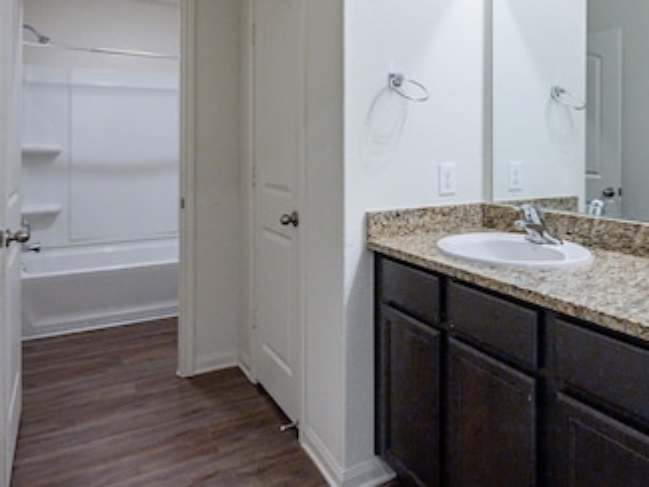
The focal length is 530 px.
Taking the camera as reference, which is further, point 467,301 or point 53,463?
point 53,463

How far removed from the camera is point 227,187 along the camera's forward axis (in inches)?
115

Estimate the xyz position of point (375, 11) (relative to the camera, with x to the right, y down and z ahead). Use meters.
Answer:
(0.19, -0.83, 1.77)

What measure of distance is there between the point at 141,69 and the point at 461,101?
9.69 feet

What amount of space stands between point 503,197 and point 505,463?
1.02 m

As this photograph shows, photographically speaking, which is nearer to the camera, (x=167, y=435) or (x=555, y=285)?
(x=555, y=285)

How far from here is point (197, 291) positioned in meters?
2.93

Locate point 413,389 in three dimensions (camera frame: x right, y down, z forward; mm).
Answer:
(299, 456, 1748)

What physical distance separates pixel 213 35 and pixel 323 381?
1857mm

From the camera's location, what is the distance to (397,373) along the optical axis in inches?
72.2

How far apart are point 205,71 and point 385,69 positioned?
51.4 inches

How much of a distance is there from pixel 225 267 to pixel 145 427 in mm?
858

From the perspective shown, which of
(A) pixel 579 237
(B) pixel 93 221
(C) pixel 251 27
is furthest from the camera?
(B) pixel 93 221

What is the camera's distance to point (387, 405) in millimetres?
1922

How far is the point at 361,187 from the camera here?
1854 millimetres

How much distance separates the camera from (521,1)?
1.90 m

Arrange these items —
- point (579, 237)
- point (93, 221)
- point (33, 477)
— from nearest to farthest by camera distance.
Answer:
point (579, 237) < point (33, 477) < point (93, 221)

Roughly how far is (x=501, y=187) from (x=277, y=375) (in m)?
1.34

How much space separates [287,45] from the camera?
87.3 inches

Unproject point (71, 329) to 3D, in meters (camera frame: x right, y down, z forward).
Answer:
(-1.57, 0.51, 3.65)

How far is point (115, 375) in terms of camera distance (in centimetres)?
299

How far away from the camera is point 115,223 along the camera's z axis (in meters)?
4.15
